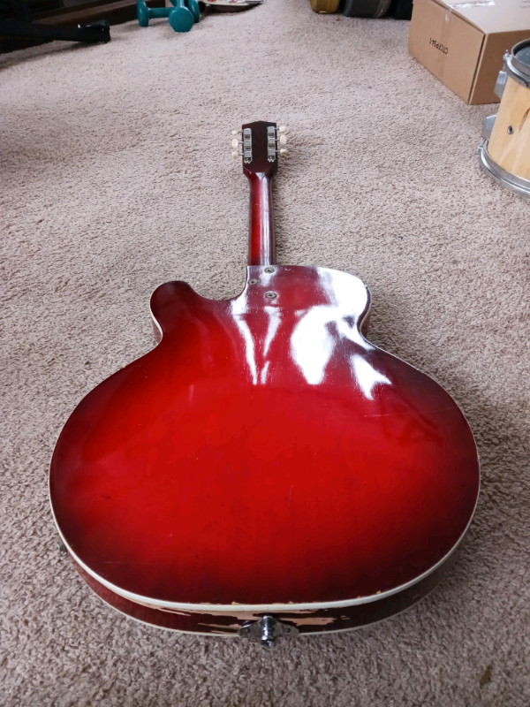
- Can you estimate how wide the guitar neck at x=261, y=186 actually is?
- 0.04 m
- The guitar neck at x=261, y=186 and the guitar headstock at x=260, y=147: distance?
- 0.12 m
